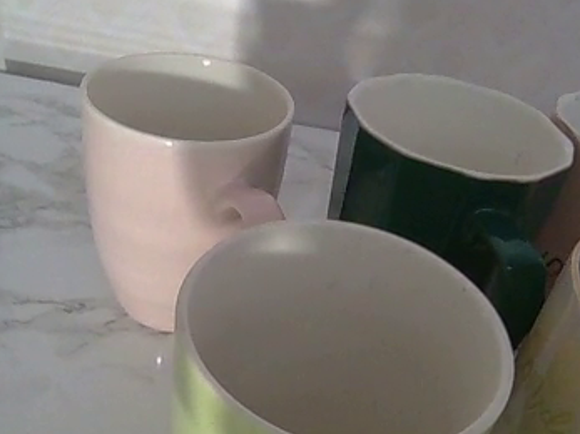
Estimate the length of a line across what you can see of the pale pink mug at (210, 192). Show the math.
Actual size ≈ 7.3 cm
Edges: (87, 192), (278, 192)
Apparent size = 278 − 87 = 191 px
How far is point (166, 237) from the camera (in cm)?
24.4
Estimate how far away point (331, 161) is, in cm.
44.0
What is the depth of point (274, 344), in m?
0.198
